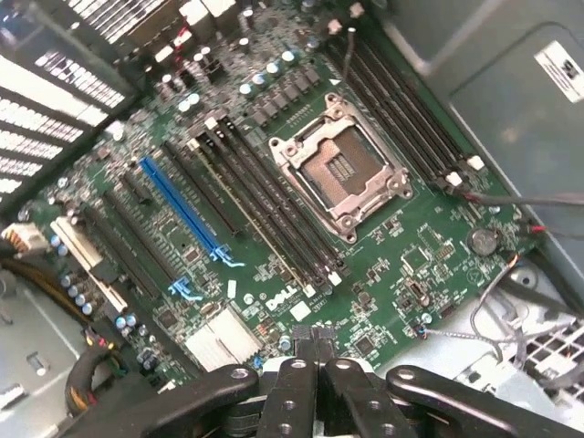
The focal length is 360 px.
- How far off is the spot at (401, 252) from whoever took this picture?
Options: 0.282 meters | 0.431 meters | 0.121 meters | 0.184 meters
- 0.282 meters
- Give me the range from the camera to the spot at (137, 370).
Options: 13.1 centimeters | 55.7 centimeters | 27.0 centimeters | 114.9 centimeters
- 27.0 centimeters
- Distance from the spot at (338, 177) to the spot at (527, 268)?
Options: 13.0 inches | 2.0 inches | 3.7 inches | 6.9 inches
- 6.9 inches
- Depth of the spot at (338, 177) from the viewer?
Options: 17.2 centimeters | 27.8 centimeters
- 27.8 centimeters
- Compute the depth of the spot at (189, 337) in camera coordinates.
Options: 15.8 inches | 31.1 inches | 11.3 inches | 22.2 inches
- 11.3 inches
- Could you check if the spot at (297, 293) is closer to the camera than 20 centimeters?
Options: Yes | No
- No
